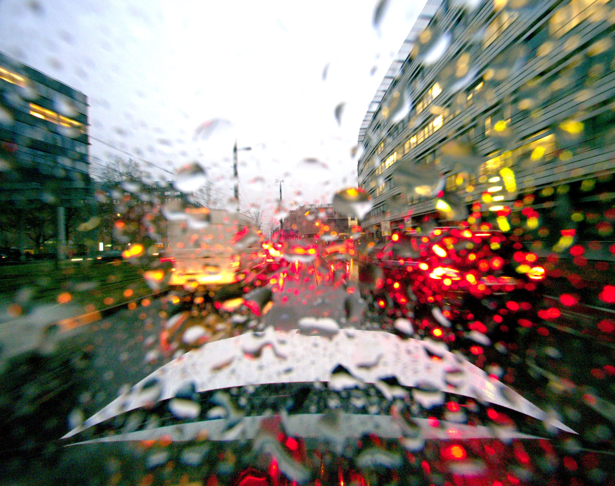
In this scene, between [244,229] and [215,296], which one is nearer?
[215,296]

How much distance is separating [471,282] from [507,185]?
1439 centimetres

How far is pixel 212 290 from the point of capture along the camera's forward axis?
20.0ft

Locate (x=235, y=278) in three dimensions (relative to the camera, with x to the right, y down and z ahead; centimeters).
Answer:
(-203, 98, 614)

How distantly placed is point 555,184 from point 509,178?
8.45 ft

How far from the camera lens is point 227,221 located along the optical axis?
6.21 m

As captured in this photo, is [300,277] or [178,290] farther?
[300,277]

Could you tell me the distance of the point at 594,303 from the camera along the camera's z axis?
5.37m

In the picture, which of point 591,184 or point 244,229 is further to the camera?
point 591,184

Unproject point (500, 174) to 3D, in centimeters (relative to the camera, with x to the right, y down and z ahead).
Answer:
(1099, -386, 1344)

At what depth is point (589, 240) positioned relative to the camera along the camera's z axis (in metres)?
12.6

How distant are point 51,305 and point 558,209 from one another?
731 inches

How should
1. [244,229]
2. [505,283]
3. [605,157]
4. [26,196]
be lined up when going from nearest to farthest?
[505,283] < [244,229] < [605,157] < [26,196]

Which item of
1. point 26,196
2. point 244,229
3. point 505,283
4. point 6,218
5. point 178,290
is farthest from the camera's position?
point 26,196

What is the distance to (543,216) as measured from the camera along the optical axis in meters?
12.5

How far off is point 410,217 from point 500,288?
21765mm

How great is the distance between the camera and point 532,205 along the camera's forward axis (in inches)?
503

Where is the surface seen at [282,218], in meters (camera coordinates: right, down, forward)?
(-3.69, -2.97, 29.44)

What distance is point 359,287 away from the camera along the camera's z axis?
54902mm

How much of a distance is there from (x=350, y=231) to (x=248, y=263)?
50.7 meters

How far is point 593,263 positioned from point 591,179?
4070 mm

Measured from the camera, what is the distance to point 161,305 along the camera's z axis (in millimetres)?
5792

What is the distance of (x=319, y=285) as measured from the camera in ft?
26.6
